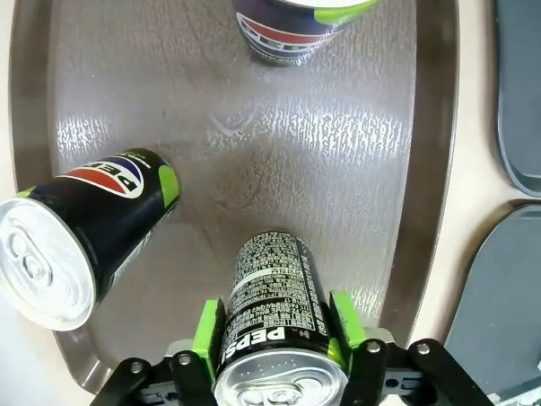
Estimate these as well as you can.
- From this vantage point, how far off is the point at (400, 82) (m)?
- 0.186 metres
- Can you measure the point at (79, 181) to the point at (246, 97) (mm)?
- 112 millimetres
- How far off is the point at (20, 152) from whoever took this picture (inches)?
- 6.9 inches
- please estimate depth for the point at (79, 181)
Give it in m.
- 0.111 metres
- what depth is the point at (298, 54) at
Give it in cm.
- 13.9 centimetres
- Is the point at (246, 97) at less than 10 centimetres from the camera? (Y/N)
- N
